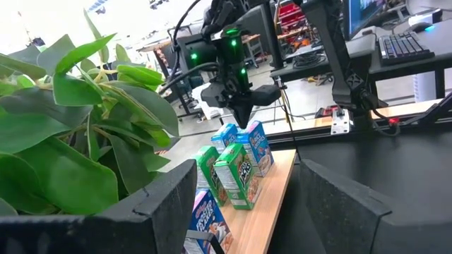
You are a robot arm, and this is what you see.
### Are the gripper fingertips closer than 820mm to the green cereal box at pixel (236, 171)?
yes

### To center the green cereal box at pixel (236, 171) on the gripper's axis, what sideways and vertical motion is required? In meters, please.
0.005m to the right / 0.178m down

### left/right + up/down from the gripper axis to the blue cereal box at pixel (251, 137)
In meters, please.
0.044m to the right / 0.146m down

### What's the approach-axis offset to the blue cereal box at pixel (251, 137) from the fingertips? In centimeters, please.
40.0cm

